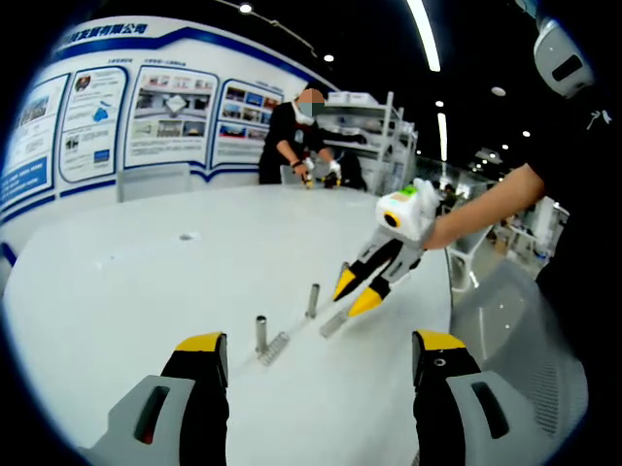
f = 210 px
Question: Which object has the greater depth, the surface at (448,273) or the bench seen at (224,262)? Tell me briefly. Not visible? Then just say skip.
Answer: That's the surface at (448,273).

